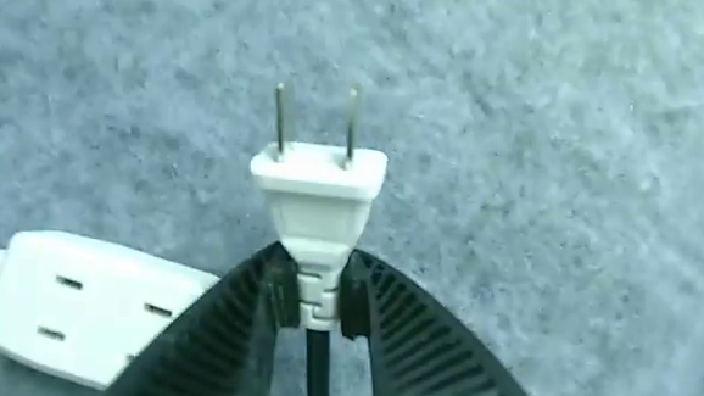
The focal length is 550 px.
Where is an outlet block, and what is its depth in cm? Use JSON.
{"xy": [80, 308], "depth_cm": 14.5}
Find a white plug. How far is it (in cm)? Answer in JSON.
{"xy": [318, 191], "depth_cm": 11.4}
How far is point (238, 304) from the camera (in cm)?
10.5
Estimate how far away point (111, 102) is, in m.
0.153
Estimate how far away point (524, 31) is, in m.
0.164
